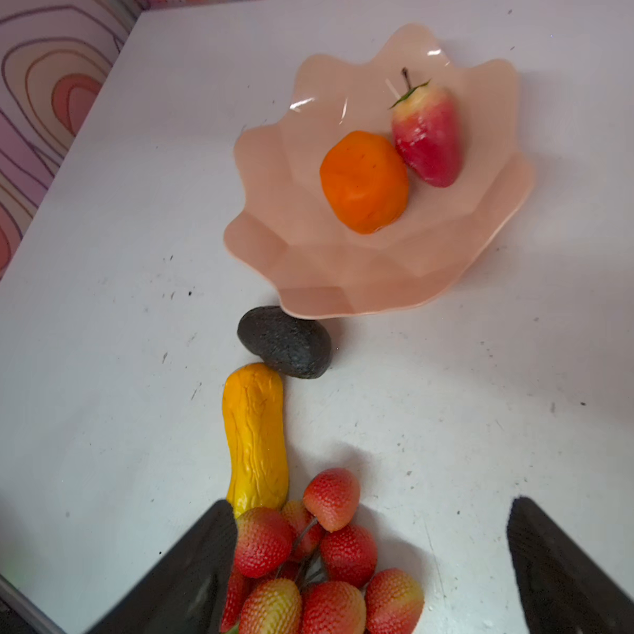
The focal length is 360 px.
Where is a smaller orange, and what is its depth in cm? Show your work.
Pixel: (363, 173)
Opposite edges: (328, 200), (403, 161)
Size in pixels = sqrt((403 - 328)**2 + (200 - 161)**2) = 85 px
Actual size ~ 6.8 cm
Depth = focal length * actual size / size in pixels = 360 * 6.8 / 85 = 28.8 cm
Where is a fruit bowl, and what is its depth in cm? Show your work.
Pixel: (335, 271)
Opposite edges: (277, 291), (469, 67)
Size in pixels = sqrt((469 - 277)**2 + (291 - 67)**2) = 295 px
Actual size ~ 23.6 cm
Depth = focal length * actual size / size in pixels = 360 * 23.6 / 295 = 28.8 cm
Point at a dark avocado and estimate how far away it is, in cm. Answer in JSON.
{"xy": [286, 339], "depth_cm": 28.0}
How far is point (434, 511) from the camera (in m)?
0.26
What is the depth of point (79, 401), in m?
0.39
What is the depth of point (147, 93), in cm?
51.8
